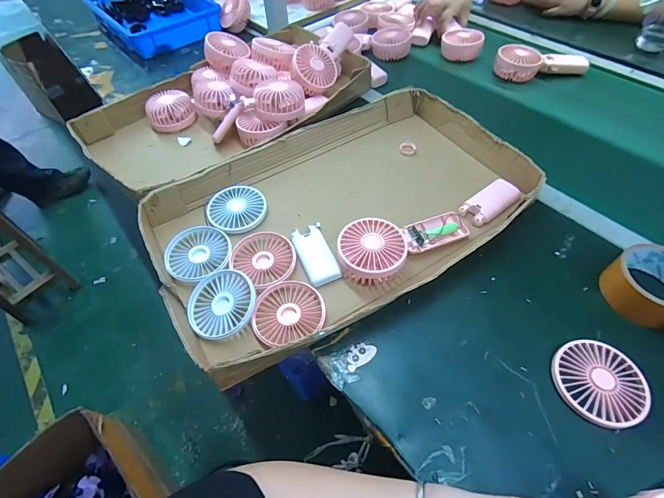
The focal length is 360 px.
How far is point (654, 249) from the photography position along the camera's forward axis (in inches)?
17.28

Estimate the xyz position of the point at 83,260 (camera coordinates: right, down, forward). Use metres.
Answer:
(-0.891, 0.042, 1.282)

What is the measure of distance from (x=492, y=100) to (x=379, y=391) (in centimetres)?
62.7

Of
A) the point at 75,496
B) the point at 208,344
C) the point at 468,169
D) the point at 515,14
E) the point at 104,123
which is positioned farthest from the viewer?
the point at 515,14

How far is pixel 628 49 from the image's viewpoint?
78.7 cm

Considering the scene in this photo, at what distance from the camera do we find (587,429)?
1.186 ft

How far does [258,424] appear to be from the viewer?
1.033 meters

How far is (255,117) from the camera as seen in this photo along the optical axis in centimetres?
61.6

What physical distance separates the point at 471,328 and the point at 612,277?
0.178 m

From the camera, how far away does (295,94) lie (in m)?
0.602

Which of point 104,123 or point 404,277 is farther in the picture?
point 104,123

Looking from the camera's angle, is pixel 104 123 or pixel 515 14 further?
pixel 515 14

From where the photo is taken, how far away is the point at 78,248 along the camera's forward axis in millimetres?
1293

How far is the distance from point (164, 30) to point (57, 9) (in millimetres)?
536

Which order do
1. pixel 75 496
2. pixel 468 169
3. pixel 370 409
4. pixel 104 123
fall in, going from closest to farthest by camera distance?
pixel 370 409 < pixel 468 169 < pixel 104 123 < pixel 75 496

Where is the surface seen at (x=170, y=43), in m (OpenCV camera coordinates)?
(-0.391, -0.498, 0.862)

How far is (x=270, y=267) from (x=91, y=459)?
0.843 m

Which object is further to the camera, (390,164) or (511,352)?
(390,164)

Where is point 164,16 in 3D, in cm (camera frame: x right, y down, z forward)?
(-46.6, -64.6, 98.8)

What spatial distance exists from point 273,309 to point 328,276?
0.271 feet

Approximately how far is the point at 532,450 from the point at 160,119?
750 mm

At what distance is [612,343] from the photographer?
0.407 metres

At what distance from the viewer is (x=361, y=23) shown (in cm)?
85.0
